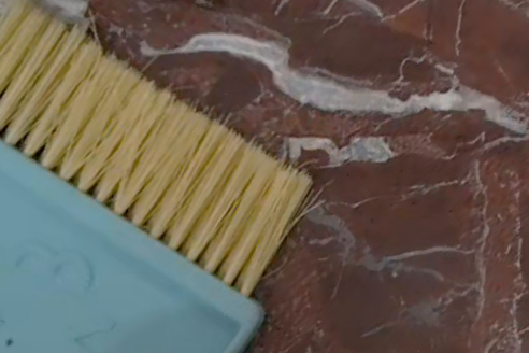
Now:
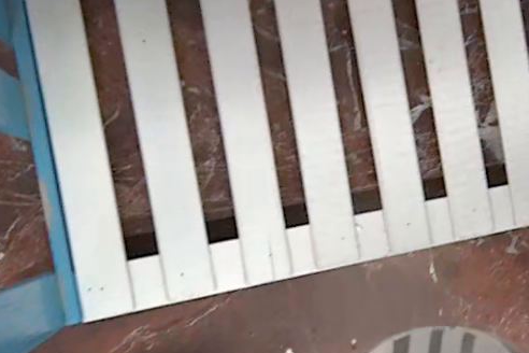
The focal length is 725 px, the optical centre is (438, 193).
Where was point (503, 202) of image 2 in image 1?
out of view
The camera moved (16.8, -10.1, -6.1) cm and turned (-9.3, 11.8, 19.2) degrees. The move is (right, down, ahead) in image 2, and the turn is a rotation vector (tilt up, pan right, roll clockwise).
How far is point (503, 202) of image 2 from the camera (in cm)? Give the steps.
Match in image 1: out of view, so can't triangulate
Depth by eye: about 34.0 cm
